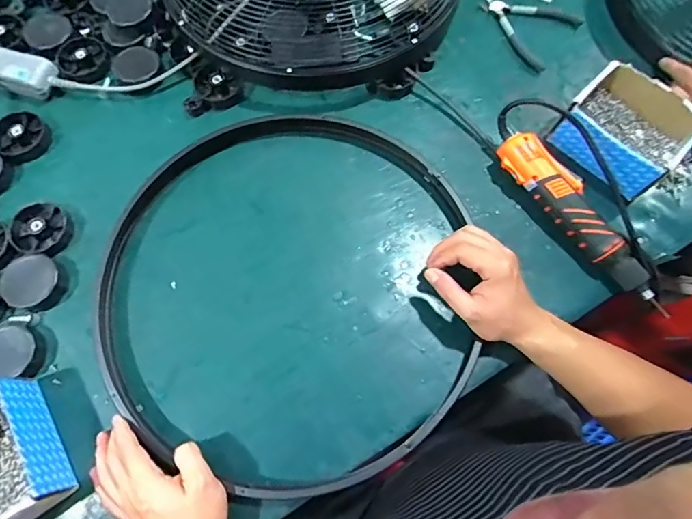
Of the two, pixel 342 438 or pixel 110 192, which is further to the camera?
pixel 110 192

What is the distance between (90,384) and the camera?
1.639 ft

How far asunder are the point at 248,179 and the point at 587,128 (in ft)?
1.372

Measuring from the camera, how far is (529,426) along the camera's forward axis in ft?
2.122

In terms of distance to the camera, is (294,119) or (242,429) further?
(294,119)

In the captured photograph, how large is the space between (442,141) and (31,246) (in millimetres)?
541

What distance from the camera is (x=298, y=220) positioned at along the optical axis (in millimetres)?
569

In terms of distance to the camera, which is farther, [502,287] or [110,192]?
[110,192]

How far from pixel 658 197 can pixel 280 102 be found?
1.666 feet

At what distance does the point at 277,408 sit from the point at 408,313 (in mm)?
183

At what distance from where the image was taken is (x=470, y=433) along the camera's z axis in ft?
2.076

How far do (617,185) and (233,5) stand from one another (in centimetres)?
59.2

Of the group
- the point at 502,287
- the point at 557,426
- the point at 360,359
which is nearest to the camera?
the point at 502,287

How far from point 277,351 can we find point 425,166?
0.967 ft

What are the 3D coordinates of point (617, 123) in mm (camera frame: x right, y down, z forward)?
(346, -173, 568)

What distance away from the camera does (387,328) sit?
1.692ft

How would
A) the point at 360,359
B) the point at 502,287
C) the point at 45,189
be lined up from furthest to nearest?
the point at 45,189, the point at 360,359, the point at 502,287

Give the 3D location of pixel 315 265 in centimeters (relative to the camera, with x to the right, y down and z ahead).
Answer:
(-3.9, 0.8, 55.1)

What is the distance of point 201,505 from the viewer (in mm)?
408

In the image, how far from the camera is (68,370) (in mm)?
502

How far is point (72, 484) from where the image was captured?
450 millimetres

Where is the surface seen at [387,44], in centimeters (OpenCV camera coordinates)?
(5.9, -30.6, 62.3)

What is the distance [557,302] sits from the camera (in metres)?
0.552
